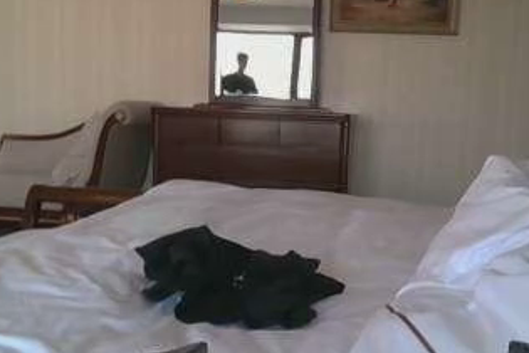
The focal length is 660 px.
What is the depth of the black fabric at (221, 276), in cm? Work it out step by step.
True size: about 31.7 cm
Edge pixels: (145, 269), (343, 289)
Size in the image = sqrt((343 - 145)^2 + (289 - 269)^2) = 199 px
Depth = focal length * true size / size in the image = 660 * 31.7 / 199 = 105.1 cm
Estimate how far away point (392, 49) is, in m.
4.086
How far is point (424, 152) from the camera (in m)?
4.156
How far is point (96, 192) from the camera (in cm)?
237.7
